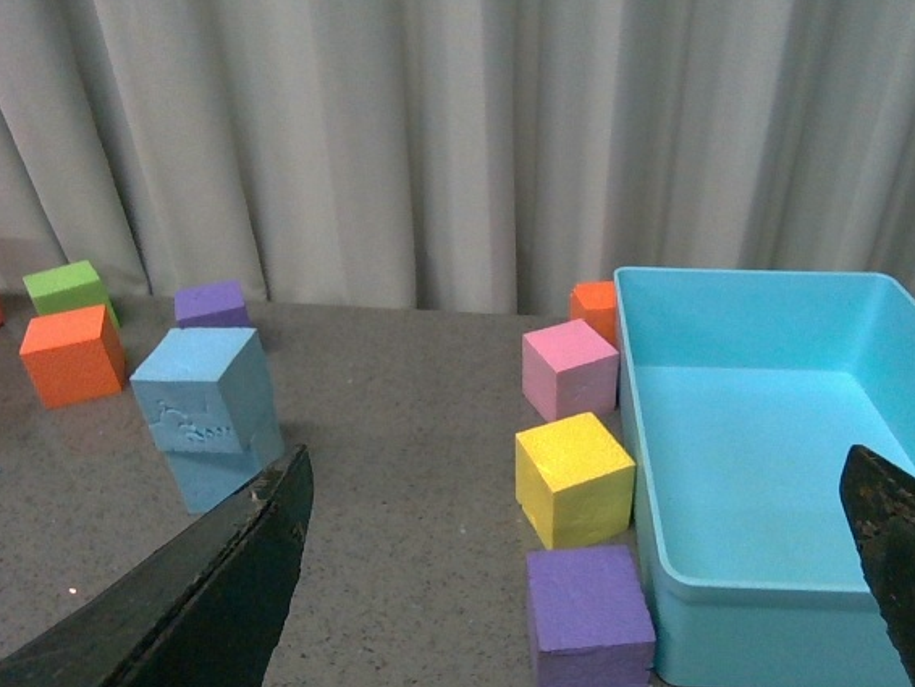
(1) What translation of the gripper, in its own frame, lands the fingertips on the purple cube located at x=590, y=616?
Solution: 1.2 inches to the right, 8.7 inches down and 5.1 inches forward
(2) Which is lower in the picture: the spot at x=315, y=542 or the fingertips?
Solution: the spot at x=315, y=542
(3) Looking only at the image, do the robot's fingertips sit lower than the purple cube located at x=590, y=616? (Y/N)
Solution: N
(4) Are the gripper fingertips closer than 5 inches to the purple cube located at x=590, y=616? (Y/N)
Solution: N
